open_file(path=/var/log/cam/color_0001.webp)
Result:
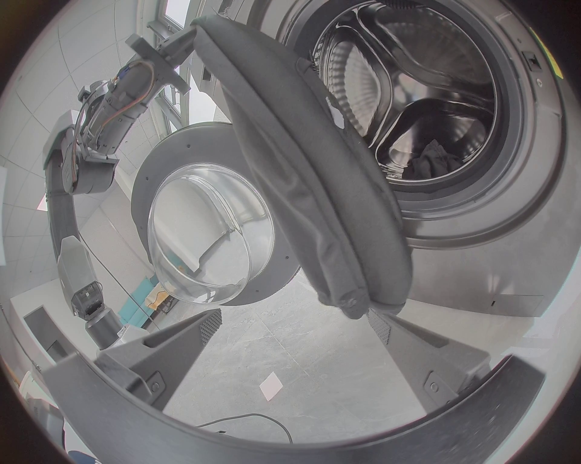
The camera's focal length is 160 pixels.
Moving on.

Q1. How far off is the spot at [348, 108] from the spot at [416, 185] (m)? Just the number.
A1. 0.333

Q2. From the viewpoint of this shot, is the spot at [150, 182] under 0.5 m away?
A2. yes

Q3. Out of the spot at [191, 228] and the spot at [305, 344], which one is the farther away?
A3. spot at [305, 344]

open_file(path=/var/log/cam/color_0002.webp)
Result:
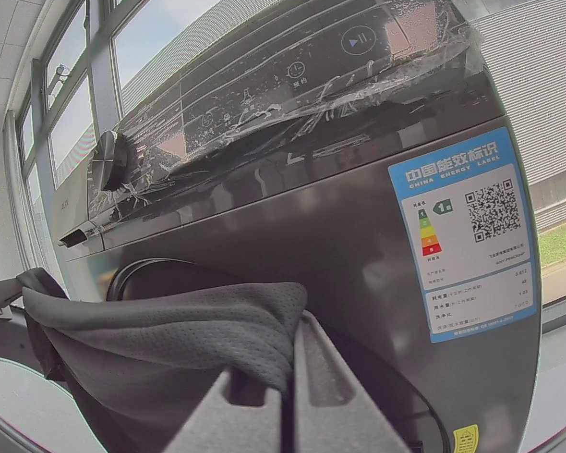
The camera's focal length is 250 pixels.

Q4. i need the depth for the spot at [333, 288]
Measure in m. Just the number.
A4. 0.150

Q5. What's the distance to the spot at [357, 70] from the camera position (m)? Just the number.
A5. 0.102

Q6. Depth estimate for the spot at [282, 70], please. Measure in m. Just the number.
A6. 0.121

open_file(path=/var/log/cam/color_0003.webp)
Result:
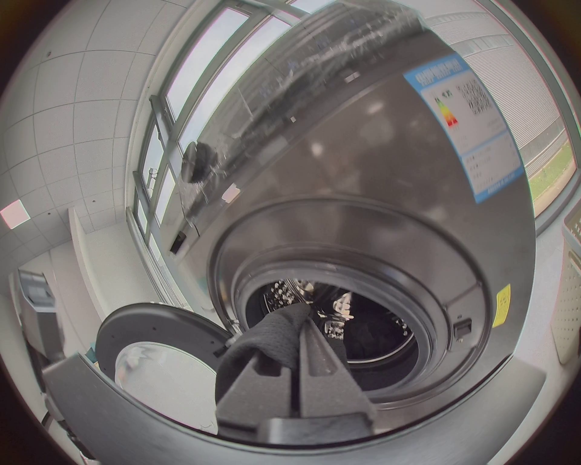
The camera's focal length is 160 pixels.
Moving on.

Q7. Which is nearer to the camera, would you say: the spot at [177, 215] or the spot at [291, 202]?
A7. spot at [291, 202]

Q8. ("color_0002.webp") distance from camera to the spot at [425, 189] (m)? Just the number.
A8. 0.113

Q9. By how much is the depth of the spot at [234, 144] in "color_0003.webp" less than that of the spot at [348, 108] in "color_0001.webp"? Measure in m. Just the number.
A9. 0.241

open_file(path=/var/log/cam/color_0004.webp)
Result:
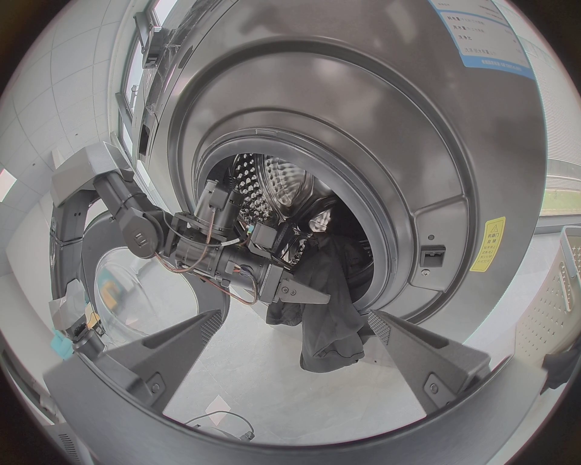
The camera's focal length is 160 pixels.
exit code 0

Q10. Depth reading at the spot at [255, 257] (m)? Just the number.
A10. 0.198

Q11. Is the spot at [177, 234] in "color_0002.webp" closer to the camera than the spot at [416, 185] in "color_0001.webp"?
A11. yes

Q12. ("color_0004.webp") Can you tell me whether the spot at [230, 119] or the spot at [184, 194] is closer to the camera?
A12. spot at [230, 119]

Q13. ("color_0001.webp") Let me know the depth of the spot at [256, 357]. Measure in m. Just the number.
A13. 0.508

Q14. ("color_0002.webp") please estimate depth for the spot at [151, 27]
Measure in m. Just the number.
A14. 0.973

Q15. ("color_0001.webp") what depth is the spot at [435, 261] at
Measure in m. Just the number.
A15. 0.225

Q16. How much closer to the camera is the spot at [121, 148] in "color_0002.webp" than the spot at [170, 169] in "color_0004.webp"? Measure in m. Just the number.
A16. 0.030

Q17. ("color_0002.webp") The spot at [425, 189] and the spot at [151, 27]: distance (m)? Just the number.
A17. 1.561

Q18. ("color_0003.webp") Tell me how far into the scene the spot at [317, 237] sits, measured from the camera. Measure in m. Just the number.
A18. 0.152

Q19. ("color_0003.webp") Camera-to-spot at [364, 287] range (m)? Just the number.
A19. 0.138

